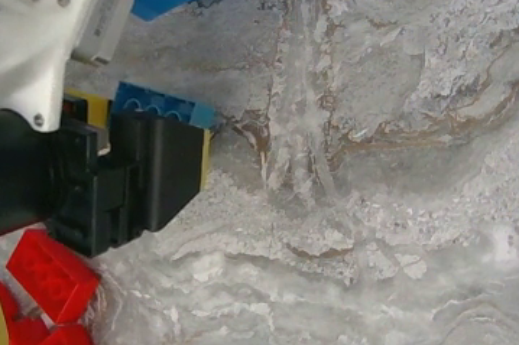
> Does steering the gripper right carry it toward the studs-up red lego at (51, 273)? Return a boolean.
False
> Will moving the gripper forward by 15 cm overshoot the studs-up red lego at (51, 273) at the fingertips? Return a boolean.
False
